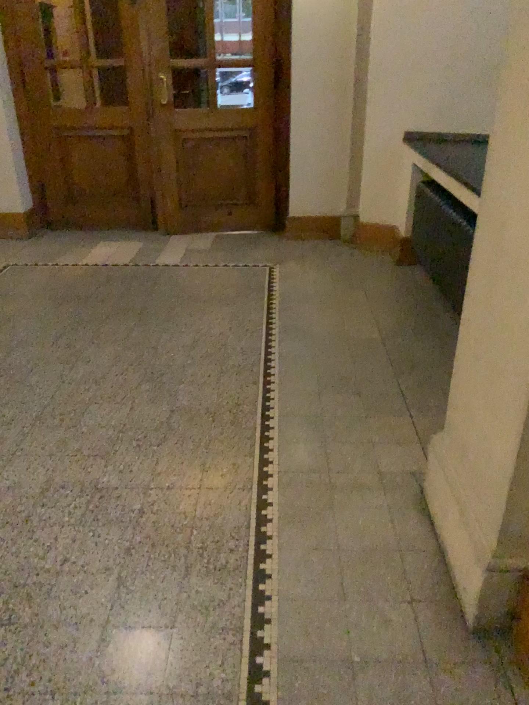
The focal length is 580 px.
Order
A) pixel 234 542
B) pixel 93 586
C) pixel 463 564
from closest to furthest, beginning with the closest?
pixel 463 564
pixel 93 586
pixel 234 542

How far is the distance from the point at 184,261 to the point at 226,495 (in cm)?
286

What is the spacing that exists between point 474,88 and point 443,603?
3625 mm

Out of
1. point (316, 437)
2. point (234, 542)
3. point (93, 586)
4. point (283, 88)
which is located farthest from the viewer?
point (283, 88)

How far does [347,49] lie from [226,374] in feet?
9.93

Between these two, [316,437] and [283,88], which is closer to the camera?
[316,437]

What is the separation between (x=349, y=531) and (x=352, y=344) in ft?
4.86

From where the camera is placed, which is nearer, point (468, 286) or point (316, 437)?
point (468, 286)

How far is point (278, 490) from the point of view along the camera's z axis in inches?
87.4

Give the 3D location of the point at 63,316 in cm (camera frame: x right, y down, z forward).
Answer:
(-128, -18, 375)

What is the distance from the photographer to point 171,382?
117 inches

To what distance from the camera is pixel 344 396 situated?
9.26 feet

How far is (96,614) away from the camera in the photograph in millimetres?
1723

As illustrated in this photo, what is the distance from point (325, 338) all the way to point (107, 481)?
5.23ft

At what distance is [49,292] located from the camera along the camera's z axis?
4.15m

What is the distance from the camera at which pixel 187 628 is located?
5.51 feet

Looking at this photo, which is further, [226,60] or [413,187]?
[226,60]

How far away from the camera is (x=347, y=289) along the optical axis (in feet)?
13.5

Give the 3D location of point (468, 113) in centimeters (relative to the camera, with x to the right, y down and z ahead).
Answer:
(147, -166, 418)

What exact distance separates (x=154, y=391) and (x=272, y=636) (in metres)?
1.49

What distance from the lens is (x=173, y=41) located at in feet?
15.7

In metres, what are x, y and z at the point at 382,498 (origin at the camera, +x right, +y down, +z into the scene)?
(0.44, 0.57, 2.17)

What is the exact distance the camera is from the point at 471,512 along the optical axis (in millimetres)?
1644
